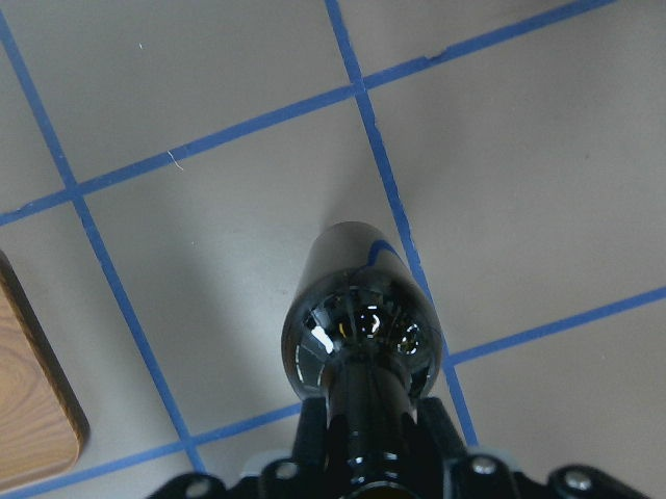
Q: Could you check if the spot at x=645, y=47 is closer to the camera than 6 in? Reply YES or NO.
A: NO
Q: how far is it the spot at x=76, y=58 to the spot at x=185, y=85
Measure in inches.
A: 3 in
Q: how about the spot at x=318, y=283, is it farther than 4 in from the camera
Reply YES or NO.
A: YES
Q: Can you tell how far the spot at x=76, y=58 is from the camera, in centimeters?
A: 37 cm
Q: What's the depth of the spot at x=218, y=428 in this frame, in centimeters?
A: 43 cm
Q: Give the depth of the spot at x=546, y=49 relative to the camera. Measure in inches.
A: 14 in
